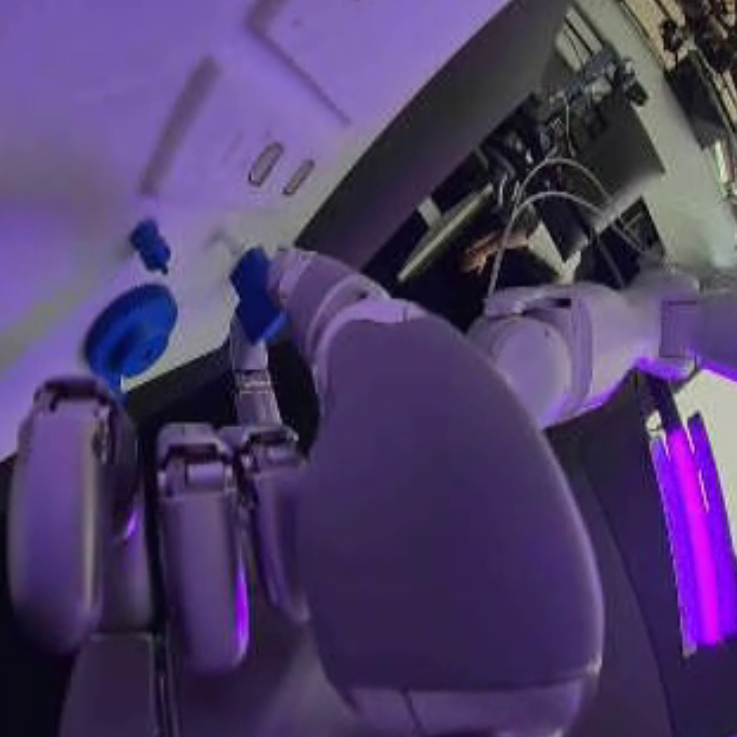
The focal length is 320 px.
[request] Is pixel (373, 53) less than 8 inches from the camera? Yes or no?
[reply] yes
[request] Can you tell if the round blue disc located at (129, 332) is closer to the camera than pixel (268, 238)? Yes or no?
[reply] yes
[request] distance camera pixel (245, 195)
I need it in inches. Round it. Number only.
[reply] 6
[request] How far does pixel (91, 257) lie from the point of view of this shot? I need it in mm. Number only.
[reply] 99
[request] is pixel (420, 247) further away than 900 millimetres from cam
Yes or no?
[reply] yes
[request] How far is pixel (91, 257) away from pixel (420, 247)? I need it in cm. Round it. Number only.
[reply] 156
